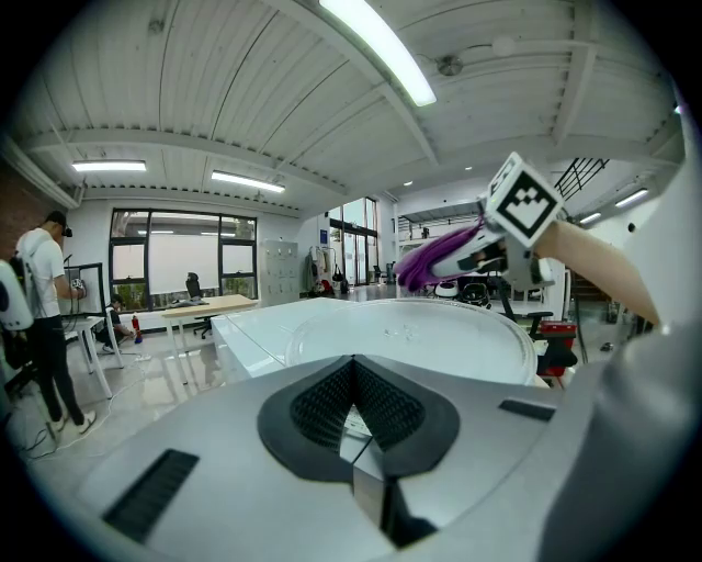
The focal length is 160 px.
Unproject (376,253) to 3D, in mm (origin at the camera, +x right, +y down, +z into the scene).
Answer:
(881, -832, 5738)

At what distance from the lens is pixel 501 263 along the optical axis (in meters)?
0.18

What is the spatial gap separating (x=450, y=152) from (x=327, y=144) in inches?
75.35

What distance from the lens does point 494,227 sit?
167 mm

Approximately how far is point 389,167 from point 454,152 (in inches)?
44.62

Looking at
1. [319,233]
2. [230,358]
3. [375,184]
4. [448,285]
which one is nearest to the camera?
[230,358]

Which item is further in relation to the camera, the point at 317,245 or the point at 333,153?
the point at 317,245

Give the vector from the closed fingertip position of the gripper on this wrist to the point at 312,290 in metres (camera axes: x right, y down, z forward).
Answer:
(-1.176, 0.352, 4.666)

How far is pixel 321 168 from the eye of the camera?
8.591 feet

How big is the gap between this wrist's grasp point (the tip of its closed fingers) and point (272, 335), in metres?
0.16

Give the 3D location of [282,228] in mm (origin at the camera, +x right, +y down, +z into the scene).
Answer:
(-1989, -1372, 4448)

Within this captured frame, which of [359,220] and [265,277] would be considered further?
[359,220]

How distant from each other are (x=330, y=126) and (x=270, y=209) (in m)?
3.01

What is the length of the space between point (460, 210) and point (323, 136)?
7.020 ft

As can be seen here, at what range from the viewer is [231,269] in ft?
11.94

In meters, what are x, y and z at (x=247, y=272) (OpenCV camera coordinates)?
(-2.744, -0.100, 3.929)

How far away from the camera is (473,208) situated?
71.84 inches

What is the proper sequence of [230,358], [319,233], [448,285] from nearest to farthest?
[230,358] < [448,285] < [319,233]

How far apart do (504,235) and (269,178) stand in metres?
3.65

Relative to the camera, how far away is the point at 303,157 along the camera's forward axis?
2.26 meters

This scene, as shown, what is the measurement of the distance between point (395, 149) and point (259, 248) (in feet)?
11.88

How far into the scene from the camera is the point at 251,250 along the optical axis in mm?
3997

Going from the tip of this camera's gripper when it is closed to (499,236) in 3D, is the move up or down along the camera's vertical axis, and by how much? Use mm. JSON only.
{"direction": "up", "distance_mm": 102}

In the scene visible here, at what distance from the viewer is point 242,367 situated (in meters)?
0.13

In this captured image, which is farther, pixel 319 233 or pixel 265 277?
pixel 319 233

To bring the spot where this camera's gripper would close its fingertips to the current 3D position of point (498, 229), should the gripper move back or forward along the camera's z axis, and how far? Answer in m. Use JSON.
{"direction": "forward", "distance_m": 0.050}

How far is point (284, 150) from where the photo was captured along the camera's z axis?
203.0 centimetres
